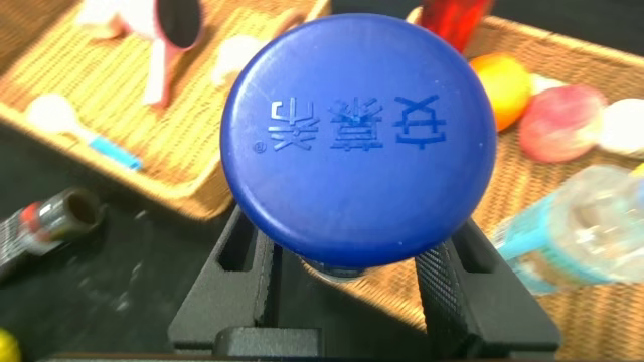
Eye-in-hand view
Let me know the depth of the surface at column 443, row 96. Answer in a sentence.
From the lens, the surface at column 443, row 96 is about 2.7 inches away.
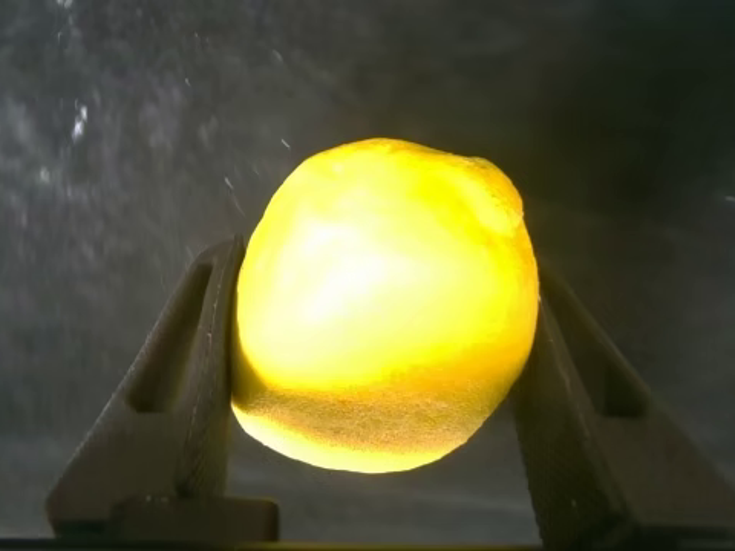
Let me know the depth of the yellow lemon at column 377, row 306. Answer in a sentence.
From the lens, the yellow lemon at column 377, row 306 is about 3.4 inches away.
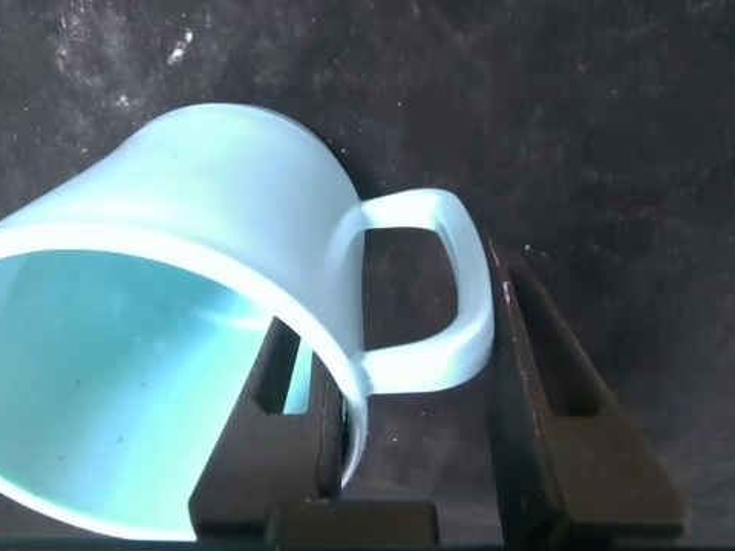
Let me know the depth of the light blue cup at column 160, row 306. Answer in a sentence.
From the lens, the light blue cup at column 160, row 306 is about 5.6 inches away.
